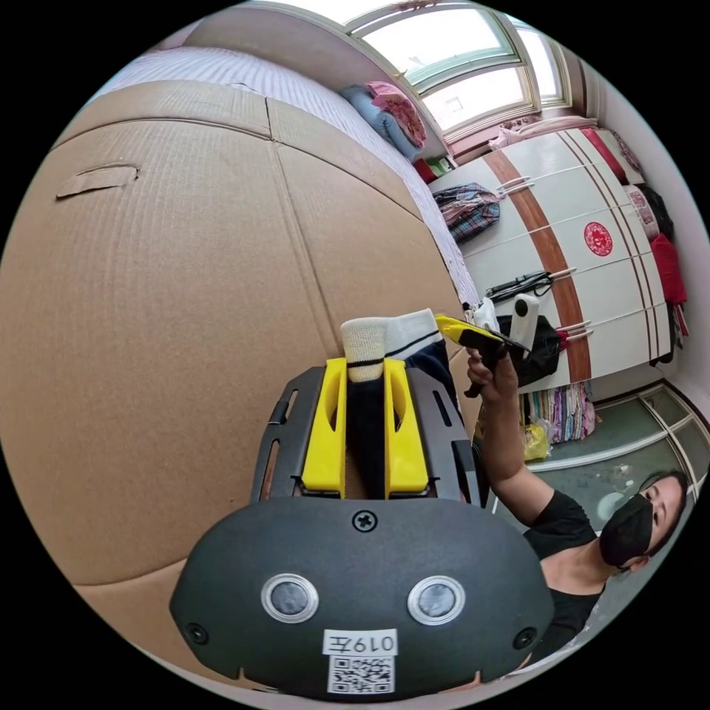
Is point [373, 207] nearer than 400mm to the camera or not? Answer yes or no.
No

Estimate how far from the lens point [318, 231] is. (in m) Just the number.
0.352

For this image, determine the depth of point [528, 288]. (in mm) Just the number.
1868

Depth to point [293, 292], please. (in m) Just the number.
0.286

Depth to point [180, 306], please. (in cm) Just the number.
17.0

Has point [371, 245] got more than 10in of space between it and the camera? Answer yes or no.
Yes

